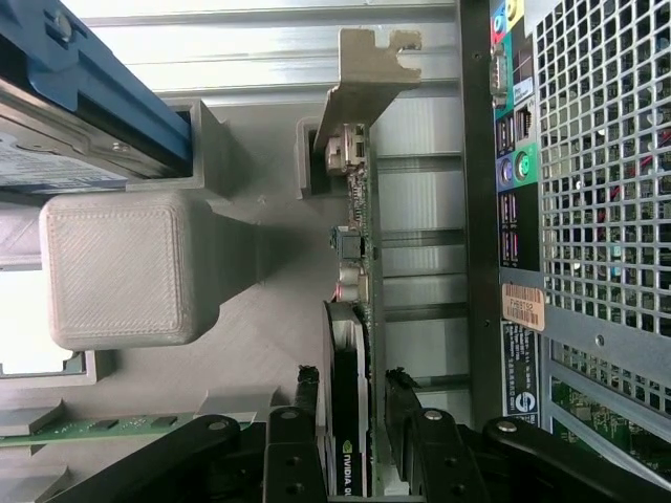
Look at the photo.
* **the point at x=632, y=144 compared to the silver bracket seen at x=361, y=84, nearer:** The silver bracket seen at x=361, y=84
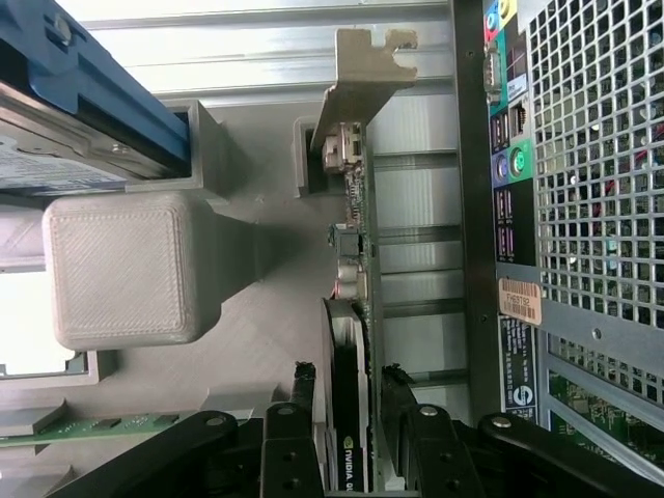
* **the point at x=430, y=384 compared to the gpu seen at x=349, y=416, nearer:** The gpu seen at x=349, y=416
